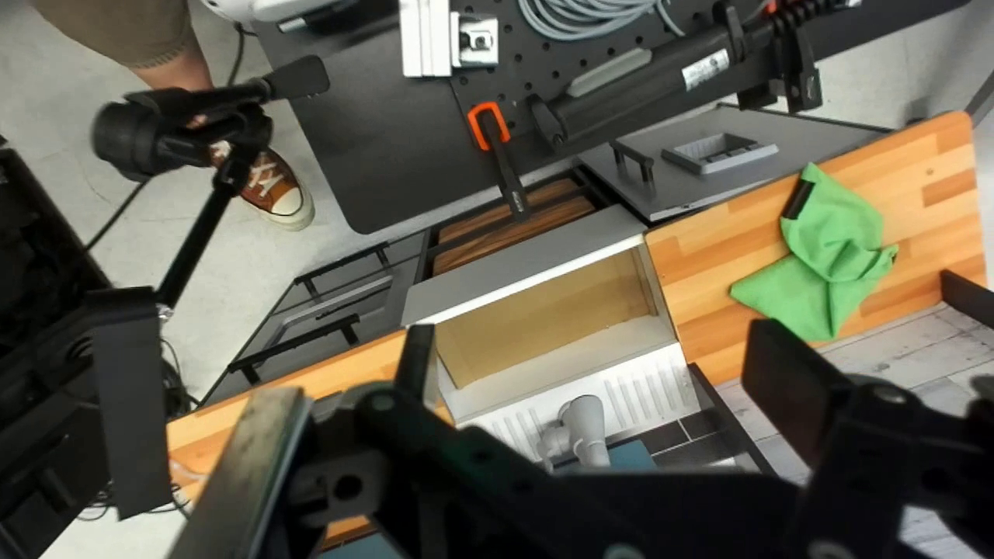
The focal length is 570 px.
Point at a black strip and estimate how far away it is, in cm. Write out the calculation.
Position in the image: (805, 187)
Endpoints: (787, 218), (808, 182)
Size in the image = sqrt((808 - 787)^2 + (218 - 182)^2) = 42 px
True size: about 5.1 cm
Depth = focal length * true size / size in the image = 570 * 5.1 / 42 = 69.2 cm
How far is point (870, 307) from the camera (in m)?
0.794
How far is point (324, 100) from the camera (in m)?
0.528
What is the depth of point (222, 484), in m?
0.090
